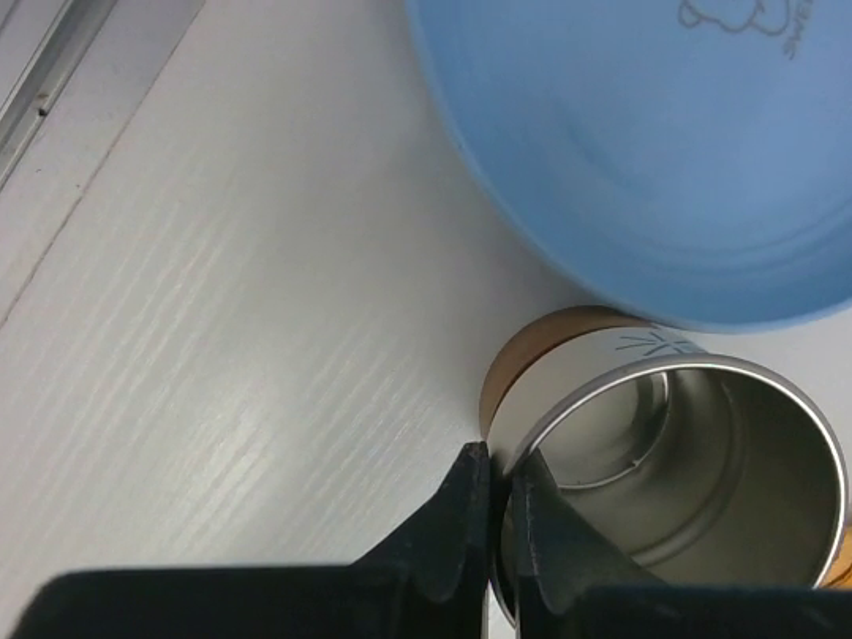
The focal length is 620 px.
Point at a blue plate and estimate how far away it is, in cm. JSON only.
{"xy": [731, 165], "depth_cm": 19.0}
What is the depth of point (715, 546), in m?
0.16
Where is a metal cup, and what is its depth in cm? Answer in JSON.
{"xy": [691, 454], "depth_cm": 18.0}
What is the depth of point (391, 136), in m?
0.17
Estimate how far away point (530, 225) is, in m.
0.18
